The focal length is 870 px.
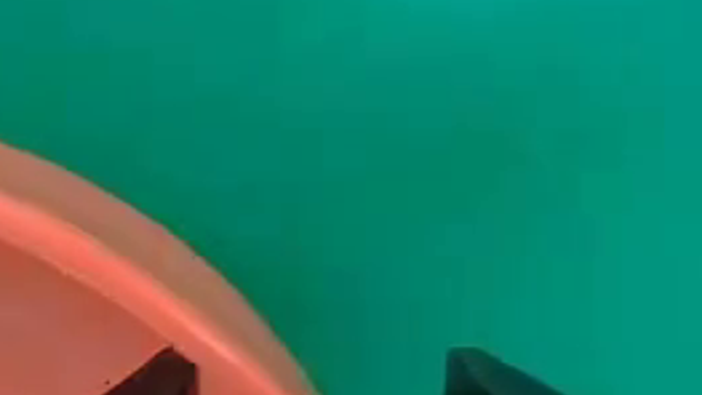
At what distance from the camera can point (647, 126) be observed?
15.4 cm

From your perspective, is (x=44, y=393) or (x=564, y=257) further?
(x=564, y=257)

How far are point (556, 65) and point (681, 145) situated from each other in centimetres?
2.7

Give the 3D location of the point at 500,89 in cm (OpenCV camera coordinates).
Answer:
(2.4, -1.8, 14.9)

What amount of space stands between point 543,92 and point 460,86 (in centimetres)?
1.4

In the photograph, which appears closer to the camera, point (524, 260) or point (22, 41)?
point (22, 41)

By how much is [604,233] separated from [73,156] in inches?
3.70

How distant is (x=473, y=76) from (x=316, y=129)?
0.03 metres

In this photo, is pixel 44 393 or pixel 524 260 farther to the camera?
pixel 524 260

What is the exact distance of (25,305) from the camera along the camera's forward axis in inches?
5.21

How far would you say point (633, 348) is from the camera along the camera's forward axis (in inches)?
6.61

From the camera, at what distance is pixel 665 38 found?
14.9 cm

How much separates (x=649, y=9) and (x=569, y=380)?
69 millimetres

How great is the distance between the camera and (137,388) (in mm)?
88

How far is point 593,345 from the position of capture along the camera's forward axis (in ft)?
0.55

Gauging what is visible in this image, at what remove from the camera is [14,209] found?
0.07m

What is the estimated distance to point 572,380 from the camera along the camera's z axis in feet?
0.55

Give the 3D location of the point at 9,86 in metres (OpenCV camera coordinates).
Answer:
(-0.057, -0.018, 0.139)

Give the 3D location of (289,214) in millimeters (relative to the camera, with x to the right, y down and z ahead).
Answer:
(-11, 3, 152)

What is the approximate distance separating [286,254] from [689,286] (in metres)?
0.07

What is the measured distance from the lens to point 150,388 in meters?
0.09
